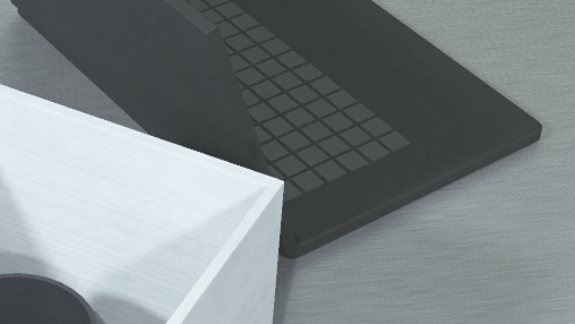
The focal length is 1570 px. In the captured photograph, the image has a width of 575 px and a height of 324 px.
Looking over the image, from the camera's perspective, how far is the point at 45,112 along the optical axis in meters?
0.826

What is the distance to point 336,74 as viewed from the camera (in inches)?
44.61

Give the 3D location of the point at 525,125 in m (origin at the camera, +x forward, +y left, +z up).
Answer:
(1.101, -0.166, 0.026)

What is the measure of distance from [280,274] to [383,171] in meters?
0.115

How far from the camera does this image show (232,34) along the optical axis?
116.2cm

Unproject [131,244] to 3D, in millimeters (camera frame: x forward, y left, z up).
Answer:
(857, 85, -45)

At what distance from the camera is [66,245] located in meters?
0.881

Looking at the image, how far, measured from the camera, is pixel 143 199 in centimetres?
83.3

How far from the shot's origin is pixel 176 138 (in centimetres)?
103.1

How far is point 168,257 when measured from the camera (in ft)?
2.790

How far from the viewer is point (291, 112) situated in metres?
1.093

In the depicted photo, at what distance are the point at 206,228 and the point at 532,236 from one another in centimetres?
28.8

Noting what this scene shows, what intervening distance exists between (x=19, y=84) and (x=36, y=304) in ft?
1.016

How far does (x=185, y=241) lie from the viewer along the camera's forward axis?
0.838m

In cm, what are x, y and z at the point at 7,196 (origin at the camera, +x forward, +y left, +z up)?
(87.8, 15.7, -1.9)
